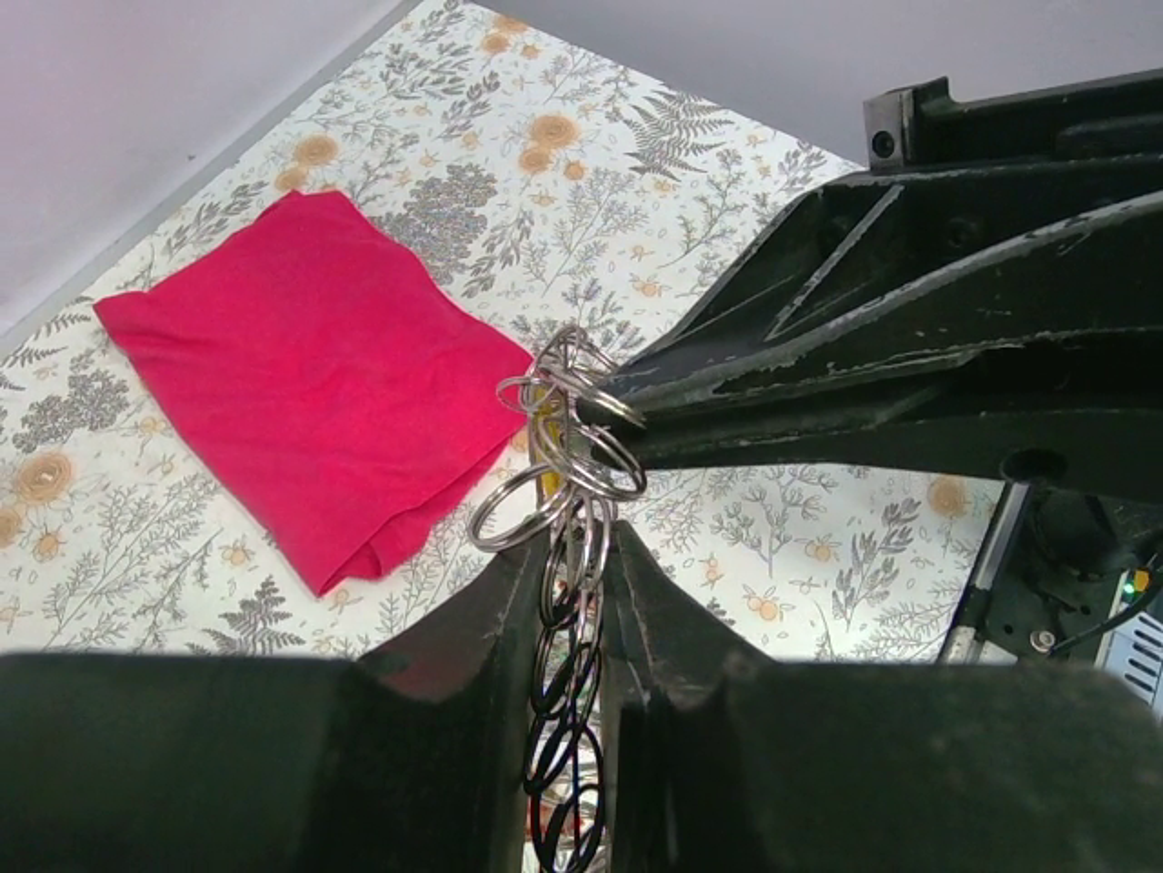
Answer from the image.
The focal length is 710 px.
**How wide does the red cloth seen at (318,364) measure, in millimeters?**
I'd estimate 217 mm.

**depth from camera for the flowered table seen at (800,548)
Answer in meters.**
Approximately 0.490 m.

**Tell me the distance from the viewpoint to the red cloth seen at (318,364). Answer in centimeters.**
About 52.8 cm from the camera.

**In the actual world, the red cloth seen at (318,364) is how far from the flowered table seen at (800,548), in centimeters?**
approx 37.5 cm

